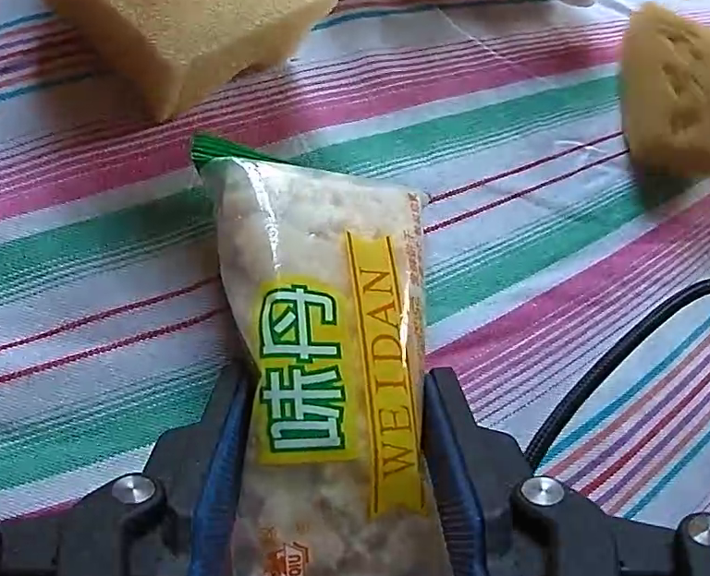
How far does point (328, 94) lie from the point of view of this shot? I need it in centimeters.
~16.4 cm
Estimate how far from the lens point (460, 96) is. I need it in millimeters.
~180 mm
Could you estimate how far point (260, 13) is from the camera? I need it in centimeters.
~12.6 cm
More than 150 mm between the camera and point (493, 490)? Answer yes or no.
no
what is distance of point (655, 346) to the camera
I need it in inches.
~6.4 in
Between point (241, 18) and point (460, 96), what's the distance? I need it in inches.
~3.3 in
